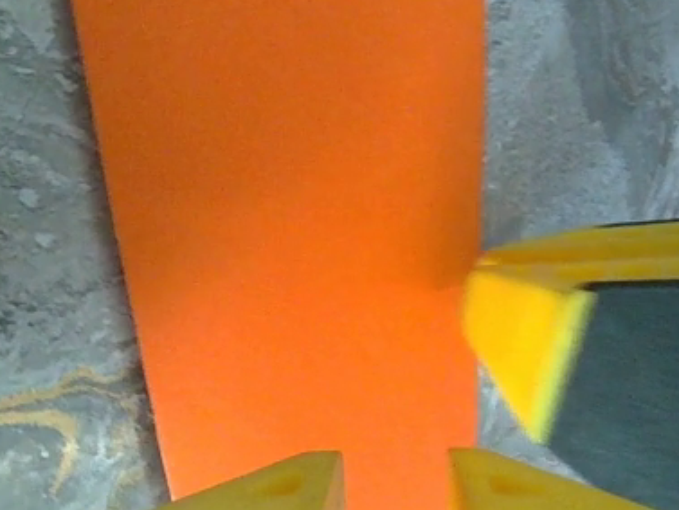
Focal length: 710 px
**Question:** What is the depth value of pixel [307, 503] in m?
**Answer:** Roughly 0.075 m.

**Question:** Could you estimate how far pixel [78, 166] is from the camera in m?
**Answer:** Roughly 0.107 m.

**Question:** What's the 3D distance pixel [272, 244] to pixel [78, 166] in m?
**Answer:** Roughly 0.041 m.

**Question:** Say the depth of pixel [555, 464]. [m]
**Answer:** Roughly 0.243 m.

**Question:** Find the distance between pixel [613, 413] and the camera. [m]
**Answer:** Roughly 0.138 m.

